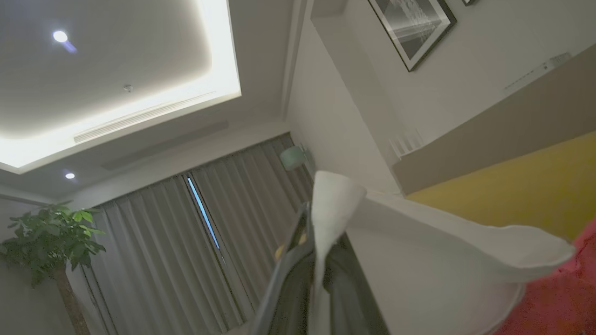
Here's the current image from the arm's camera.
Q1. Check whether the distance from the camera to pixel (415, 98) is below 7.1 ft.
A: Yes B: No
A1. A: Yes

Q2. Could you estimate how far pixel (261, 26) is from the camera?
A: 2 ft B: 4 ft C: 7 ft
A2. C: 7 ft

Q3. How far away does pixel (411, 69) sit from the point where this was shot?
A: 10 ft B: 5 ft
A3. B: 5 ft

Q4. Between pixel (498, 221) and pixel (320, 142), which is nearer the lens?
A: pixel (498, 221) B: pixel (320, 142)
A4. A: pixel (498, 221)

